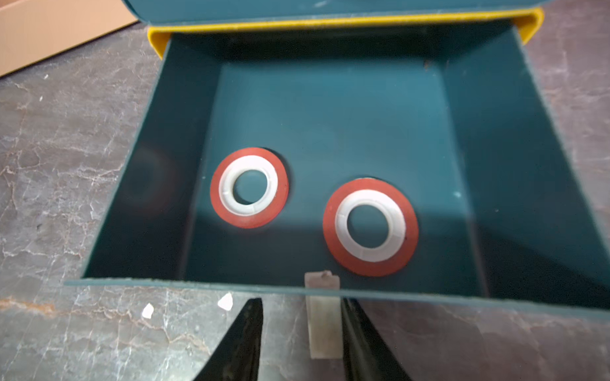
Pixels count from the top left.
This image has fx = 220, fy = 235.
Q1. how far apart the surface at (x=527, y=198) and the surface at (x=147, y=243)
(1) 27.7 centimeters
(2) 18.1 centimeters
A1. (2) 18.1 centimeters

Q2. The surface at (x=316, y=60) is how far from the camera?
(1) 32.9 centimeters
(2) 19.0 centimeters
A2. (2) 19.0 centimeters

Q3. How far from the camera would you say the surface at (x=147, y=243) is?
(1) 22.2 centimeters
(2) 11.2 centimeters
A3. (2) 11.2 centimeters

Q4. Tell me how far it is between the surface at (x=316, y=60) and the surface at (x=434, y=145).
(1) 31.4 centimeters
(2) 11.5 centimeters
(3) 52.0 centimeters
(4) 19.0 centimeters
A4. (2) 11.5 centimeters

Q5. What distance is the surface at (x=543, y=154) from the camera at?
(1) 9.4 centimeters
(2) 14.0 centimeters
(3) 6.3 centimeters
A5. (1) 9.4 centimeters

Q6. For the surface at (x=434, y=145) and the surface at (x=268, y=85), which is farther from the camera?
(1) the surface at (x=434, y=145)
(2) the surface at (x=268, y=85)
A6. (2) the surface at (x=268, y=85)

